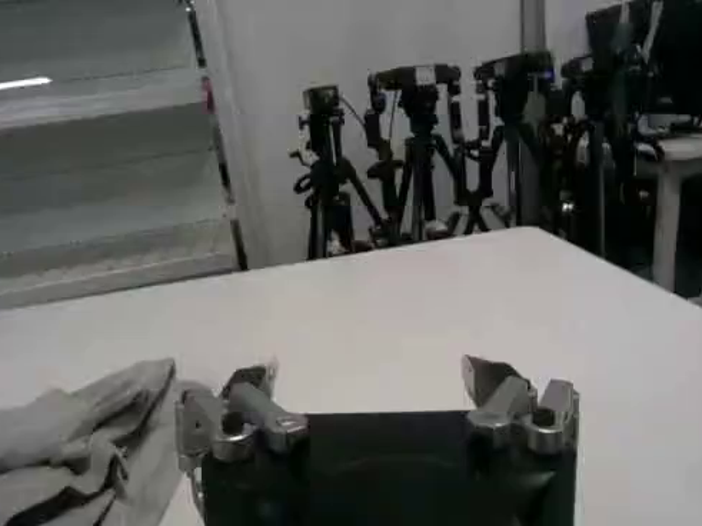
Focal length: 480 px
Depth comparison of the surface at column 117, row 369 and the surface at column 270, row 86: the farther is the surface at column 270, row 86.
The distance from the camera to the surface at column 325, row 110 is 108.3 cm.
The surface at column 316, row 107 and the surface at column 555, row 299 differ in depth, and the closer of them is the surface at column 555, row 299.
